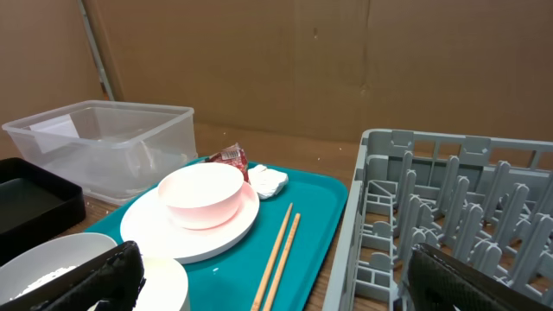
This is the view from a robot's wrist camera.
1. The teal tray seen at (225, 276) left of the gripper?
Yes
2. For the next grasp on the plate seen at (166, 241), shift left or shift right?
Left
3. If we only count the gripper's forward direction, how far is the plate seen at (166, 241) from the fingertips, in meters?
0.207 m
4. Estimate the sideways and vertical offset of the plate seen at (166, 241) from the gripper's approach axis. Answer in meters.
Left 0.140 m, down 0.179 m
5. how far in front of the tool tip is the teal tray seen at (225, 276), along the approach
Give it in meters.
0.155 m
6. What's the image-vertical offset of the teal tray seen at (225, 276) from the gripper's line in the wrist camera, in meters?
Down 0.181 m
